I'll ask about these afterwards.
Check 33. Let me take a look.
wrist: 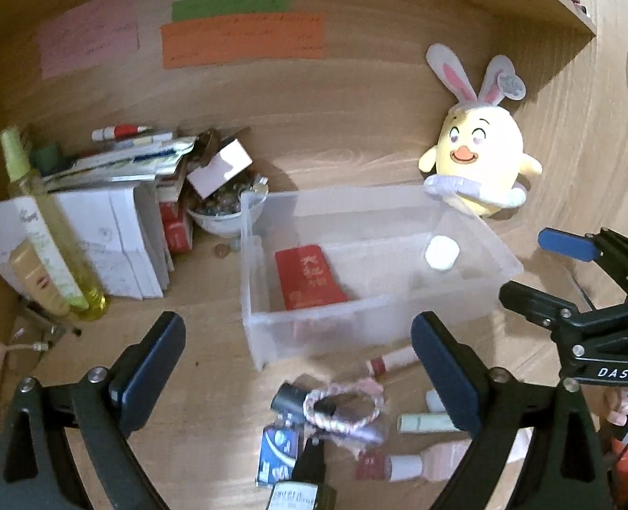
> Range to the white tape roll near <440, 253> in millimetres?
316 millimeters
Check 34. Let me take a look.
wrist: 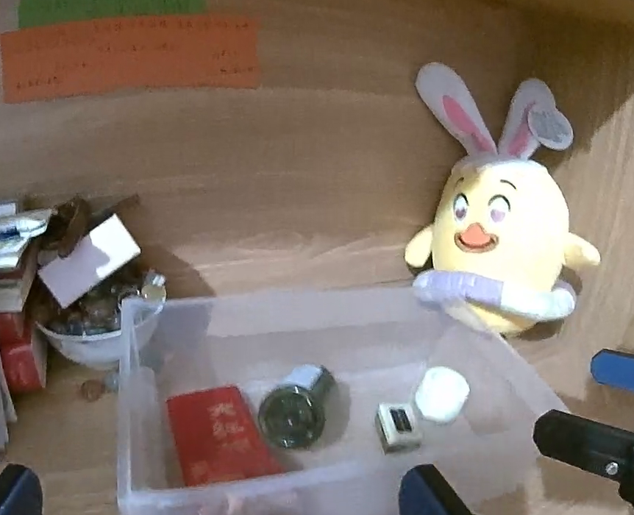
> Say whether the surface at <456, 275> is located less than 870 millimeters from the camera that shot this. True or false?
true
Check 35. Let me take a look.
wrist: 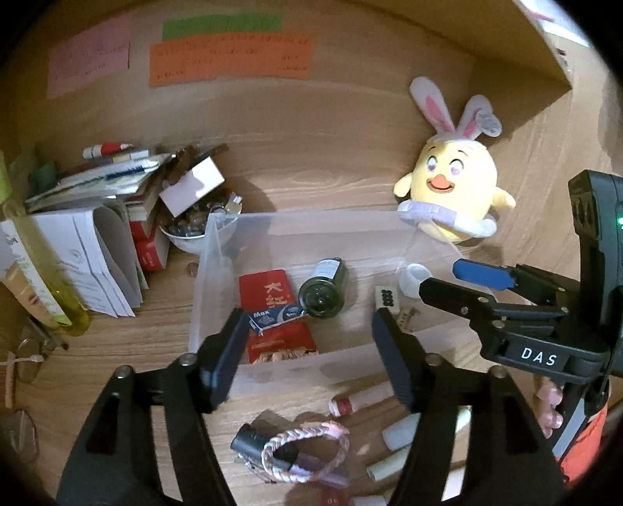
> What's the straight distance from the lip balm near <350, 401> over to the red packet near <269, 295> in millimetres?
130 millimeters
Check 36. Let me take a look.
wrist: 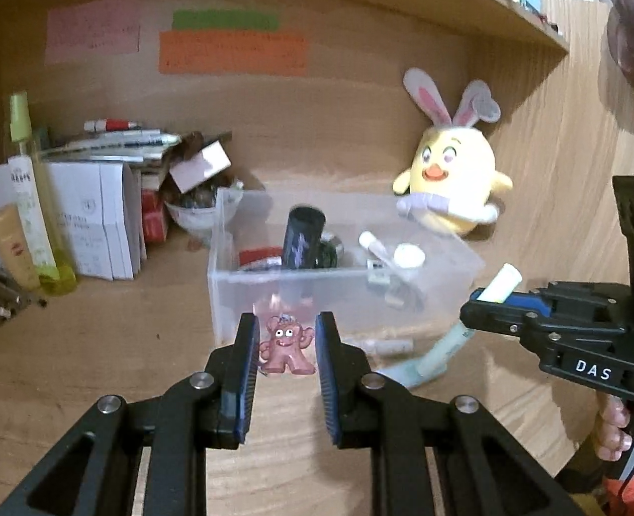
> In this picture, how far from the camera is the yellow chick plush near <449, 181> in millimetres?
417 millimeters
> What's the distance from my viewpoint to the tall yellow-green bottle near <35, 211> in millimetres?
198 millimeters
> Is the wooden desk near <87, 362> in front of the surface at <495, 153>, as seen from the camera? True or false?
true
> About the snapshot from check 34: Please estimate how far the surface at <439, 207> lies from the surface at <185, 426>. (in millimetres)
344 millimeters
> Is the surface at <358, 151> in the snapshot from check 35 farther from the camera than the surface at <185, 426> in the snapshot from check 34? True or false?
true
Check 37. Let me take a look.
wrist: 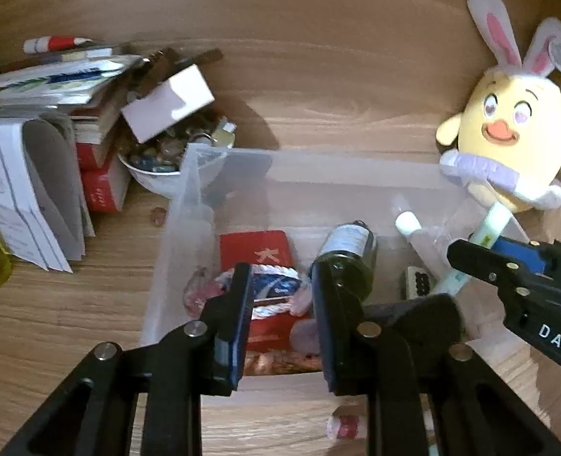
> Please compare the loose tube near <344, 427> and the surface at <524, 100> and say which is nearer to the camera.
the loose tube near <344, 427>
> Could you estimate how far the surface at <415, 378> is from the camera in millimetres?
60 millimeters
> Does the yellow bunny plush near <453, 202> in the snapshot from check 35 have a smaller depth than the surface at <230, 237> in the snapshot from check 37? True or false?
false
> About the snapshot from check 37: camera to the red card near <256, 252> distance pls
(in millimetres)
233 millimeters
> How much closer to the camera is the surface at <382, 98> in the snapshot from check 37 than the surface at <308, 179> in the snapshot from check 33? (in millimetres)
109 millimeters
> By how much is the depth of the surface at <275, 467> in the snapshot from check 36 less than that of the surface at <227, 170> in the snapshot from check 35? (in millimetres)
136 millimeters
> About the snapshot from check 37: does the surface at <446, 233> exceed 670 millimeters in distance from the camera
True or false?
false
